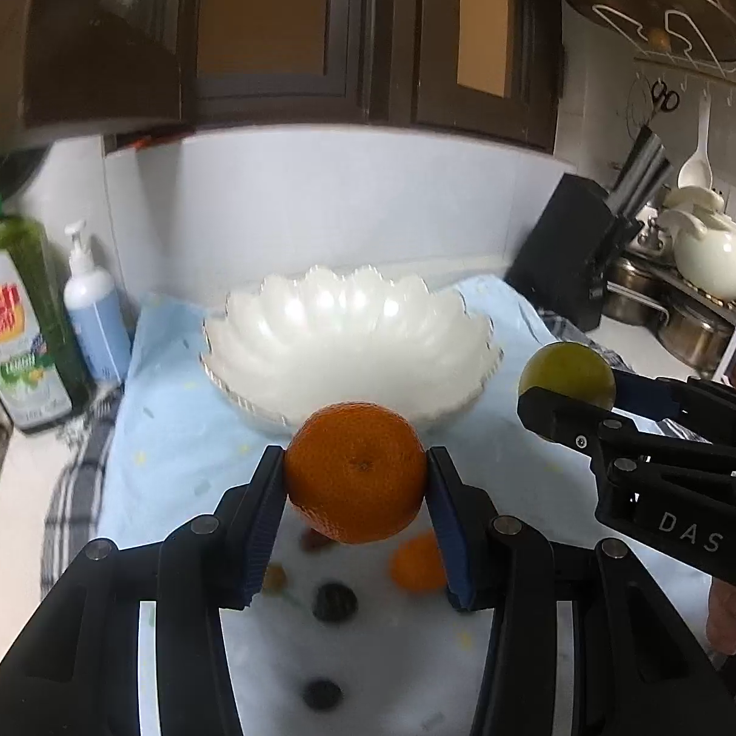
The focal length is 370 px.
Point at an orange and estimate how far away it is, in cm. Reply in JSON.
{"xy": [354, 461], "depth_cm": 10.2}
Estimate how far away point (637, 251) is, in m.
0.484
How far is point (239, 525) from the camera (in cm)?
7.7
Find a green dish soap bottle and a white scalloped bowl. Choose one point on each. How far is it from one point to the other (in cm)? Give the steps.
Green dish soap bottle: at (51, 389), depth ≈ 27.8 cm
White scalloped bowl: at (293, 348), depth ≈ 42.0 cm
Difference in the image plane ≈ 23.5 cm
Depth difference = 42.0 − 27.8 = 14.2 cm
Distance = √(difference in the image plane² + depth difference²) = √(23.5² + 14.2²) = 27.5 cm
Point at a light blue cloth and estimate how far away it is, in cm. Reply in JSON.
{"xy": [182, 441], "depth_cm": 30.2}
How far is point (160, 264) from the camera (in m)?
0.378
